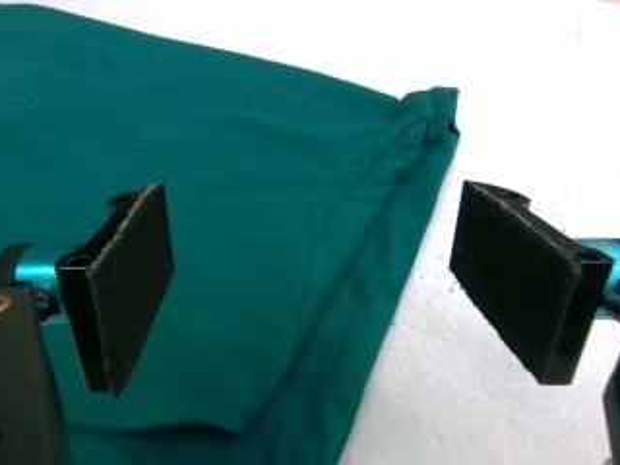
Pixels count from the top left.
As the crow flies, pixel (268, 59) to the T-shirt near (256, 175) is 11.4 centimeters.
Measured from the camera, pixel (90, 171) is 19.5 centimeters away.
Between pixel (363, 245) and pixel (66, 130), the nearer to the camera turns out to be pixel (363, 245).
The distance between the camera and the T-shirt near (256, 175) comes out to 19.7 centimeters.
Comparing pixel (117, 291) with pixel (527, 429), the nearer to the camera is pixel (117, 291).
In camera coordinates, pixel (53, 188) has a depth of 18.8 centimeters.
